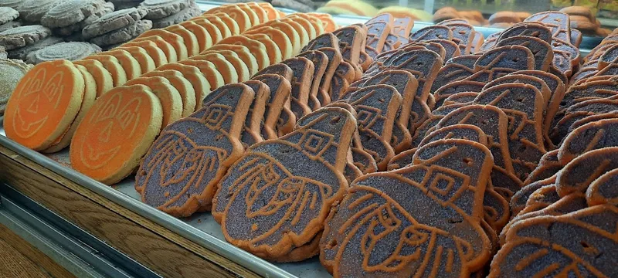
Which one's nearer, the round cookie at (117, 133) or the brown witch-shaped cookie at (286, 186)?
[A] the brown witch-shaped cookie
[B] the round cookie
[A] the brown witch-shaped cookie

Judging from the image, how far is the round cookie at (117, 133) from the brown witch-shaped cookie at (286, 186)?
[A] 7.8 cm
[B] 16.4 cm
[B] 16.4 cm

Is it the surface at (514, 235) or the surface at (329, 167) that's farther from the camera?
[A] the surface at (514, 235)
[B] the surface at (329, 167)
[B] the surface at (329, 167)

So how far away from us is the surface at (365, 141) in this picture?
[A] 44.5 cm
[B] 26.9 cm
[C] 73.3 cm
[A] 44.5 cm

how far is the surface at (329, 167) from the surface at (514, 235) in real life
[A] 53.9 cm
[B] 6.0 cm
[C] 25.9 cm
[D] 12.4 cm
[D] 12.4 cm

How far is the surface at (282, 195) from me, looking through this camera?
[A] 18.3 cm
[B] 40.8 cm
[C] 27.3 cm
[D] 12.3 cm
[B] 40.8 cm

